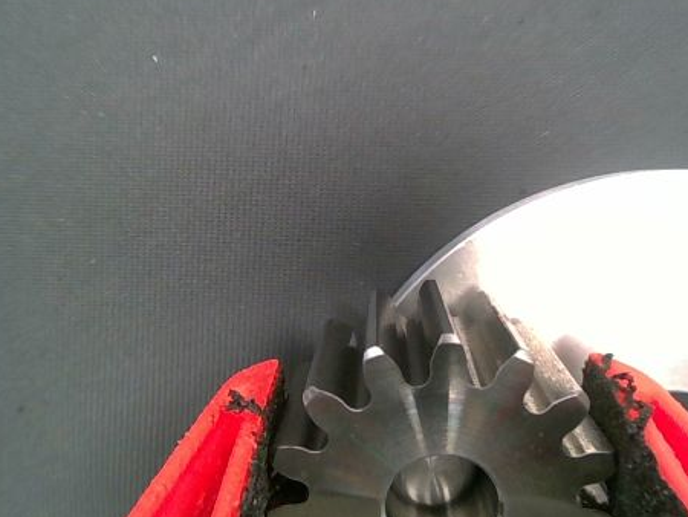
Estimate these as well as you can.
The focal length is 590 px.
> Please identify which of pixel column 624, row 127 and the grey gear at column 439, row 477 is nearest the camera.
The grey gear at column 439, row 477.
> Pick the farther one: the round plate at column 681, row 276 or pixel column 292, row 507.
The round plate at column 681, row 276.
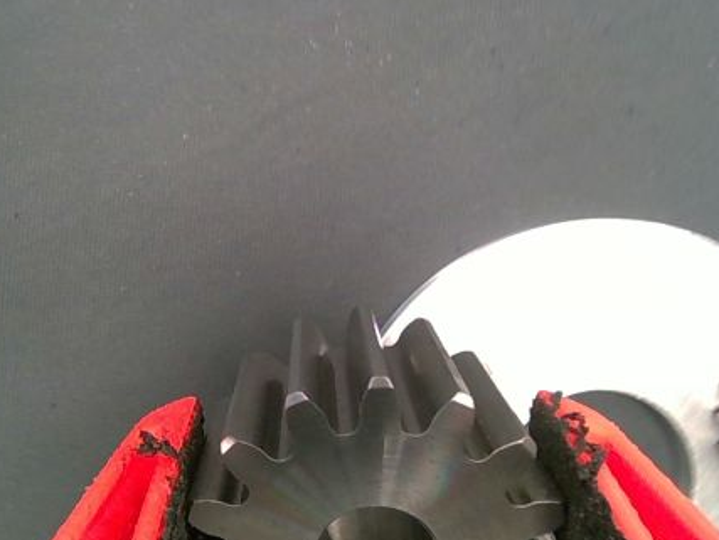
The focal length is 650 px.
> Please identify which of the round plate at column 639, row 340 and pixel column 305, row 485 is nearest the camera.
Pixel column 305, row 485.
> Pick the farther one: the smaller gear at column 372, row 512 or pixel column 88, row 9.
Pixel column 88, row 9.
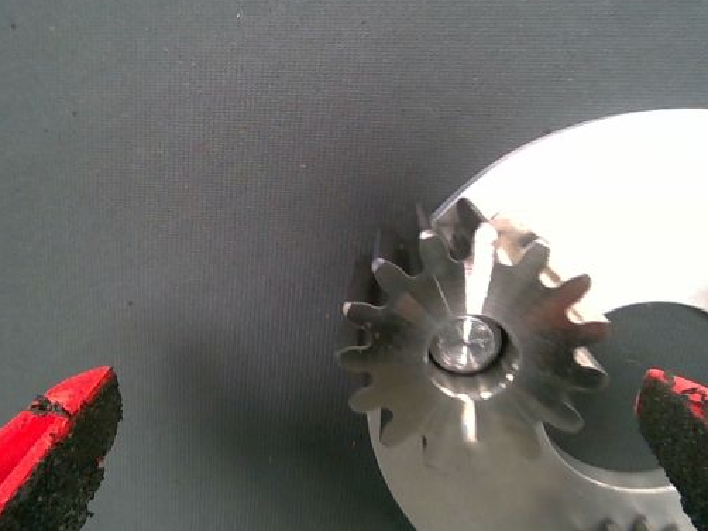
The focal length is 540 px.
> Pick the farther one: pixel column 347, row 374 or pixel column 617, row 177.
Pixel column 347, row 374.
